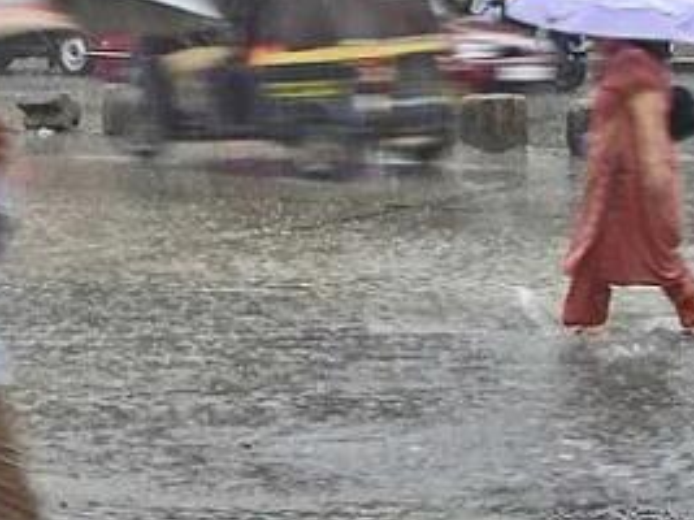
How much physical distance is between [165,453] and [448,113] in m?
10.3

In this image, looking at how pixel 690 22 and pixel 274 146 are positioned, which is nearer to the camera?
pixel 690 22

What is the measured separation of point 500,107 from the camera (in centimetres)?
2060

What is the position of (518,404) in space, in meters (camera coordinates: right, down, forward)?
(0.66, 0.56, 10.22)

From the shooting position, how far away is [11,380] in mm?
10764

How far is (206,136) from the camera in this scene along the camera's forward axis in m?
19.8

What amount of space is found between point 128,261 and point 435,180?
446 cm

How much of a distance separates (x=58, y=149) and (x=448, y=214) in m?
5.89

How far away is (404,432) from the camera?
967 cm

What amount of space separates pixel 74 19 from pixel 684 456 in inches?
162

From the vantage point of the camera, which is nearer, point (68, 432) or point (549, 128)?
point (68, 432)

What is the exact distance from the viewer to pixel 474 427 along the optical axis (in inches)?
384

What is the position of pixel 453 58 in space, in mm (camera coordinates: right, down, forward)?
(928, -1753, 23190)

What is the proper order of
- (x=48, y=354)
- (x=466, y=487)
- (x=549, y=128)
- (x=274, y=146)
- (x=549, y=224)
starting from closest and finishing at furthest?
(x=466, y=487), (x=48, y=354), (x=549, y=224), (x=274, y=146), (x=549, y=128)

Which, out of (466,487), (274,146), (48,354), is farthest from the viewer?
(274,146)

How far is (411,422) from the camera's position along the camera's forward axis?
9.85m

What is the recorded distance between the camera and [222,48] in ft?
62.0

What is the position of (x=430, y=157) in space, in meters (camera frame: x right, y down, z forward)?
(0.60, -0.74, 19.14)

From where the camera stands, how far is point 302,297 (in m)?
12.9

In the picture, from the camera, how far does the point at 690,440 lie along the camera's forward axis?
9.53m

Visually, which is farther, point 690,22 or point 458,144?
point 458,144

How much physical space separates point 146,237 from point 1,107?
37.6 feet

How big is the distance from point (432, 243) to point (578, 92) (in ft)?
44.0
